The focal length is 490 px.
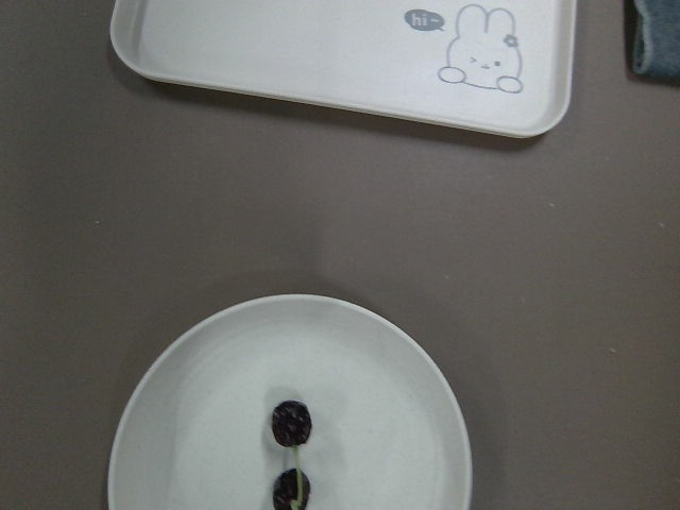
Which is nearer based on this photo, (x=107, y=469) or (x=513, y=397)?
(x=107, y=469)

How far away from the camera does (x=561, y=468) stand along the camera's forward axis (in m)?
0.306

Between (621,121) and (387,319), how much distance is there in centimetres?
21.8

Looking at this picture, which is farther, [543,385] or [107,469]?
[543,385]

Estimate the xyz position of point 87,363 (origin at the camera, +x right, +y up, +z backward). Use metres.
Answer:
(-0.151, -0.066, -0.293)

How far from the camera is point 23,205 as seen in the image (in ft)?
0.997

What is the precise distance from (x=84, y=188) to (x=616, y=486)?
1.256ft

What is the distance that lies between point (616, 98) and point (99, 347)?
0.383m

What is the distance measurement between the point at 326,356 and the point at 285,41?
211 millimetres

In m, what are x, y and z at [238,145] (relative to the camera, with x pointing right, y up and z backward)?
(-0.067, 0.071, -0.321)

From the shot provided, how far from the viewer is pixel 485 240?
32.4 centimetres

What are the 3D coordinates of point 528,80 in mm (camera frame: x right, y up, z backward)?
(130, 121, -342)

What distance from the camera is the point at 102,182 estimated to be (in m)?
0.310

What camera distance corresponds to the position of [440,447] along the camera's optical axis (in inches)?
11.34

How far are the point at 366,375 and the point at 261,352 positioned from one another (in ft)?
0.212

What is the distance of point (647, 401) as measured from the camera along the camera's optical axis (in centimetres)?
31.6

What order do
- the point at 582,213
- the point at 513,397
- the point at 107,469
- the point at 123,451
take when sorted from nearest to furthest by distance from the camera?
the point at 123,451 → the point at 107,469 → the point at 513,397 → the point at 582,213

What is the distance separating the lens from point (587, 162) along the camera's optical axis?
1.110ft

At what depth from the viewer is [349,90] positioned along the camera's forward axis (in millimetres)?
330

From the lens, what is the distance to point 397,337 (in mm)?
282

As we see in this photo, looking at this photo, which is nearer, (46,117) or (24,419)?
(24,419)

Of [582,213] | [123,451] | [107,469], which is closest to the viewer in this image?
[123,451]

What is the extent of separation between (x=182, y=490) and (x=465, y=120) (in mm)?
289
